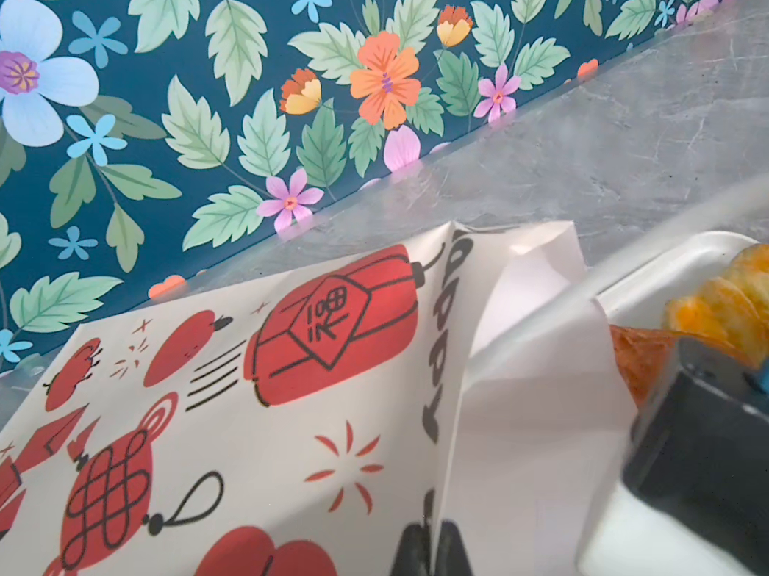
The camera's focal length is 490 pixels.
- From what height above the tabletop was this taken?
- 28.9 cm
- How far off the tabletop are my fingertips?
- 18.6 cm
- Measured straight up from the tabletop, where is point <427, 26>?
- 10.0 cm
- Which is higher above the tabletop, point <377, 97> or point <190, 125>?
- point <190, 125>
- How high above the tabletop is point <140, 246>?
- 3.2 cm
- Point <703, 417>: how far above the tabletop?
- 20.8 cm
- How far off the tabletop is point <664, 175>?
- 0.0 cm
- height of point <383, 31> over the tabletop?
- 11.0 cm
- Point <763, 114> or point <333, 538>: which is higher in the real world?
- point <333, 538>
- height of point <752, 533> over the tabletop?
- 19.6 cm
